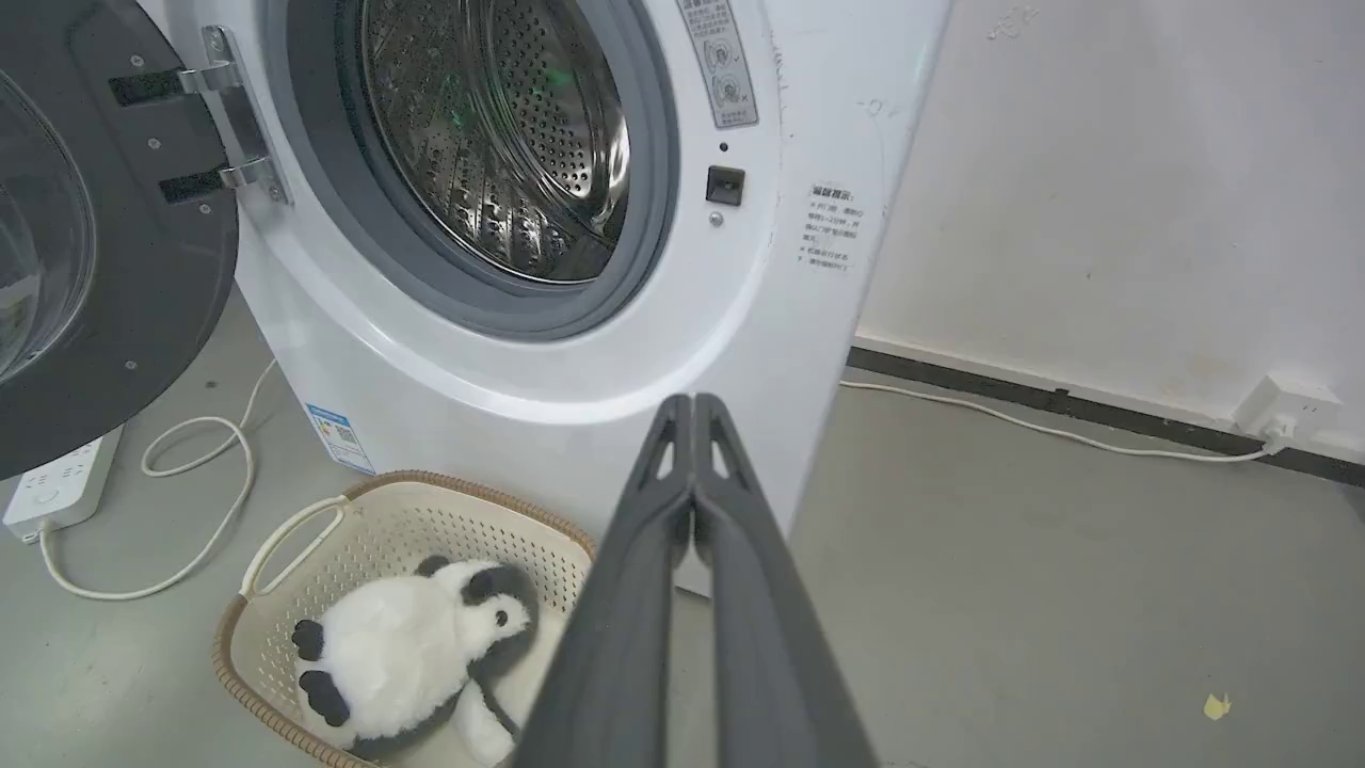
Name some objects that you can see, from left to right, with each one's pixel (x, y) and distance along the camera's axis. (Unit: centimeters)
1. beige plastic basket: [385, 525], 56.7 cm
2. panda plush toy: [391, 660], 43.6 cm
3. white washing machine: [485, 241], 54.8 cm

